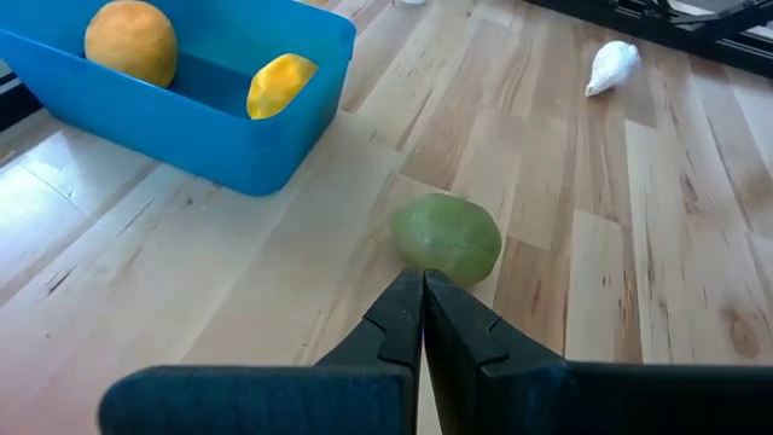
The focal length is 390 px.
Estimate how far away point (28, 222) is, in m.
0.208
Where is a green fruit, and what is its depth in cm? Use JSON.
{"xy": [446, 237], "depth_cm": 19.9}
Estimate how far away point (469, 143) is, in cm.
30.9
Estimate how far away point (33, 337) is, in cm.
17.5
